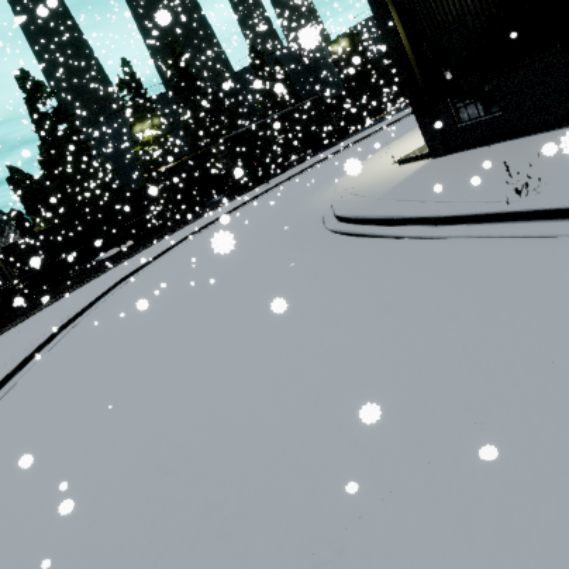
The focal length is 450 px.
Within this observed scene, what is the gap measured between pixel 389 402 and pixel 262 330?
142 inches

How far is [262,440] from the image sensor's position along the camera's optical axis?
5.02 m

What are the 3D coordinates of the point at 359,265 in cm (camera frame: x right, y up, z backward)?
(144, 40, -862)

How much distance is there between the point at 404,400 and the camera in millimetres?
4514

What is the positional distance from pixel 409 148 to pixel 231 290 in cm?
1102

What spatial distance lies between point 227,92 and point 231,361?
5984 centimetres

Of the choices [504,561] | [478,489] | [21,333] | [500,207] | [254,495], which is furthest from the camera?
[21,333]

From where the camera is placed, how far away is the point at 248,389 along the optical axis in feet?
20.3

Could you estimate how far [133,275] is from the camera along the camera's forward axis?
886 inches

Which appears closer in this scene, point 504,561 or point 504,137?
point 504,561

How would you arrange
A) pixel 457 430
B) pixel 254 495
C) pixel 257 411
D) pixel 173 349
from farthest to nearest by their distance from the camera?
1. pixel 173 349
2. pixel 257 411
3. pixel 254 495
4. pixel 457 430

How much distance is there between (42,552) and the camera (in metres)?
5.07

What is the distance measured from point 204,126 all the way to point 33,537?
153 ft

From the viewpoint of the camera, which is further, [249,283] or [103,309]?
[103,309]

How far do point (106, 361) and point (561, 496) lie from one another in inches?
377

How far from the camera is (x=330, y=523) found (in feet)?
12.0

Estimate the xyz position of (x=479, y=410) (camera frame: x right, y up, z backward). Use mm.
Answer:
(1639, -1035, -3947)

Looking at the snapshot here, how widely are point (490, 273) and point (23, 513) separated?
6.66 meters

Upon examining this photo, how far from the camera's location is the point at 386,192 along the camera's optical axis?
12.2m

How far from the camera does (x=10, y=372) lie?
43.8 ft

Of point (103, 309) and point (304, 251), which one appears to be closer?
point (304, 251)

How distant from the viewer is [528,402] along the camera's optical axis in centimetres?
378

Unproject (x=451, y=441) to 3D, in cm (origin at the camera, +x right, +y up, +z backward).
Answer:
(134, -123, -379)
